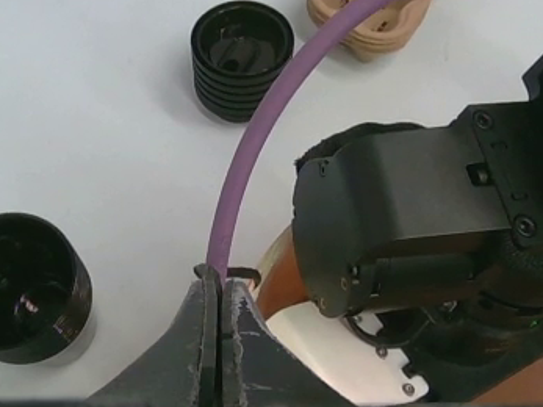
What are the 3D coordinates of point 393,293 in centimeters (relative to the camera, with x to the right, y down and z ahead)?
(4.0, 3.0, 20.5)

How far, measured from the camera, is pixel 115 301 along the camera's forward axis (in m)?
0.504

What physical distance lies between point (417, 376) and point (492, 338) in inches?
1.47

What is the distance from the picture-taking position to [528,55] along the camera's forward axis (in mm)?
651

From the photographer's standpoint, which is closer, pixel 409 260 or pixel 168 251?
pixel 409 260

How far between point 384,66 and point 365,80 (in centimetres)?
2.7

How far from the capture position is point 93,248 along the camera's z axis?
0.522m

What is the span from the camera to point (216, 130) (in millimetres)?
581

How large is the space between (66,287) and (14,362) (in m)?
0.077

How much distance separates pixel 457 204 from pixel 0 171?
47.0cm

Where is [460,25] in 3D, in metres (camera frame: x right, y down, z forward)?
(0.197, -0.186, 0.659)

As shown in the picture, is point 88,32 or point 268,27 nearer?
point 268,27

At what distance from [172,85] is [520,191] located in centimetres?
45.5

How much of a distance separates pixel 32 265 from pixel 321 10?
344mm

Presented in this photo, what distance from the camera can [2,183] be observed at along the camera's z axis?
0.539m

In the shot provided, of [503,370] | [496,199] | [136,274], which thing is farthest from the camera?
[136,274]

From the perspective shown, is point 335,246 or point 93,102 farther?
point 93,102

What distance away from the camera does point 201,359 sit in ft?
0.304

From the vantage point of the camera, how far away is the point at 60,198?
53.8 centimetres

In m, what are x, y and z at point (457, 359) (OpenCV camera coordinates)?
(0.084, 0.071, 0.283)

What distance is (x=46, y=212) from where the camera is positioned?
53.1 cm

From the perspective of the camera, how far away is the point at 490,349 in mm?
275

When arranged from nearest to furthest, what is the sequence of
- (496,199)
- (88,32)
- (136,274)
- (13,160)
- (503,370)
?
(496,199)
(503,370)
(136,274)
(13,160)
(88,32)
